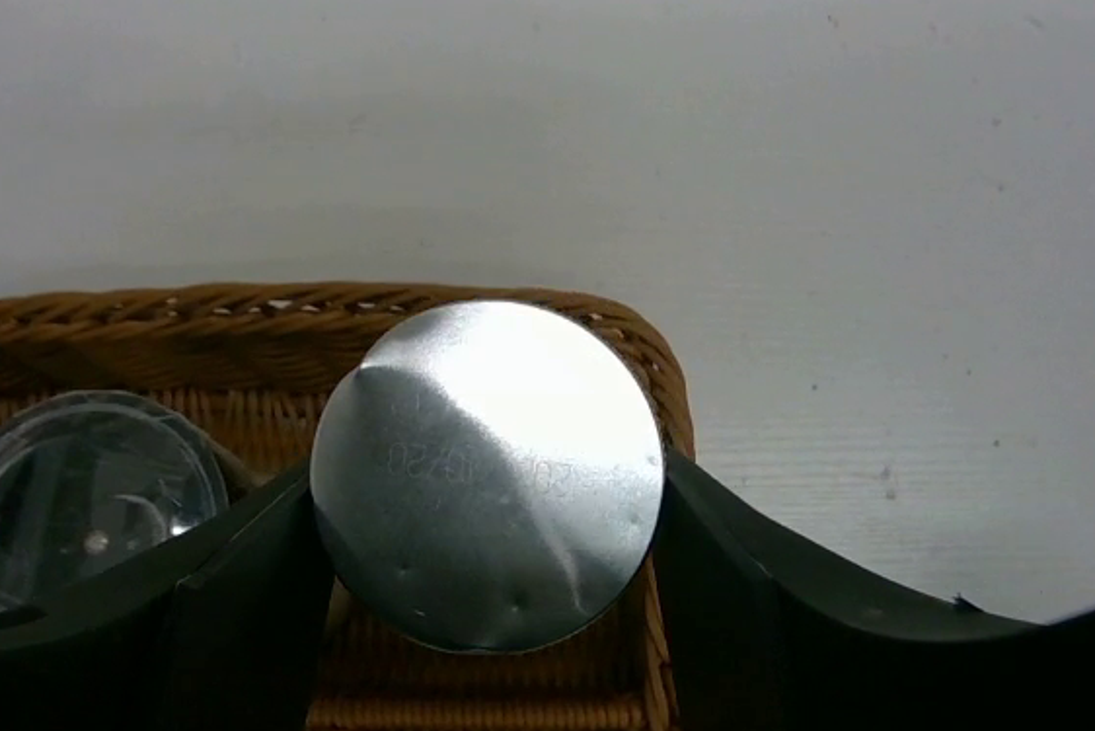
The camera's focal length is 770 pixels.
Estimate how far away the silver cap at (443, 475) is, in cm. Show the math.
Physical size ≈ 5.3 cm
Endpoints: (310, 475), (661, 475)
Size in pixels = 661 - 310 = 351 px
Depth = focal length * physical size / size in pixels = 770 * 5.3 / 351 = 11.6 cm
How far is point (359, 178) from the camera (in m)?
0.33
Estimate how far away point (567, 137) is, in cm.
33.4
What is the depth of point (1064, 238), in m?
0.31
